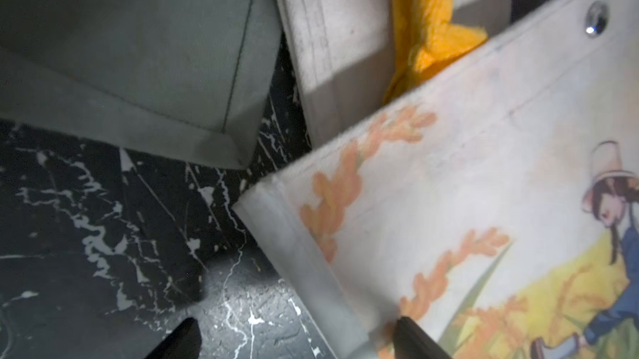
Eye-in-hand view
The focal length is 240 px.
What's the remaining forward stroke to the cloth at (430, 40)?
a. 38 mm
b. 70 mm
a.
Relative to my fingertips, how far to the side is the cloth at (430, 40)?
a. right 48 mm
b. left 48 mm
a.
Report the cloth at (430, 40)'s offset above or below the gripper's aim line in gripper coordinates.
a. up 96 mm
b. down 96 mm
a.
